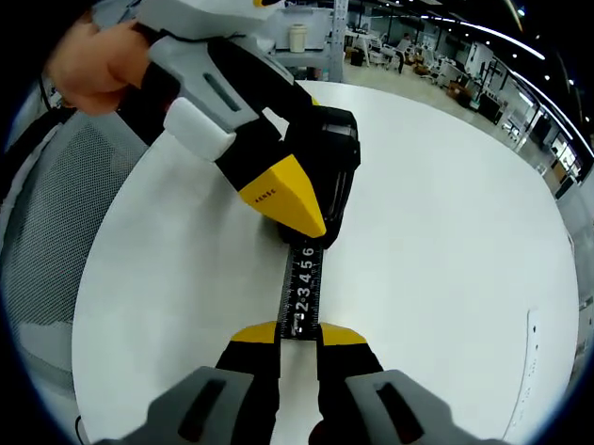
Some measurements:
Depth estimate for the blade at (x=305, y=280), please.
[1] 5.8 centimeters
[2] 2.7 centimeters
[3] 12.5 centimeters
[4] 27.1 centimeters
3
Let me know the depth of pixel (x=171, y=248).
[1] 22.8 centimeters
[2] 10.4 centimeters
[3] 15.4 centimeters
3
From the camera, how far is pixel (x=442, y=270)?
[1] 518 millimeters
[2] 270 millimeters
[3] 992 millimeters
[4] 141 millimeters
4
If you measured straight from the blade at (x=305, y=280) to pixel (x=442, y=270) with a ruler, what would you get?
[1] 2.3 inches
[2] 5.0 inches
2
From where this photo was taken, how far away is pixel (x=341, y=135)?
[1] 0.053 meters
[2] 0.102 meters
2
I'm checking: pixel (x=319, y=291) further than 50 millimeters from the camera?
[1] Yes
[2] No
1
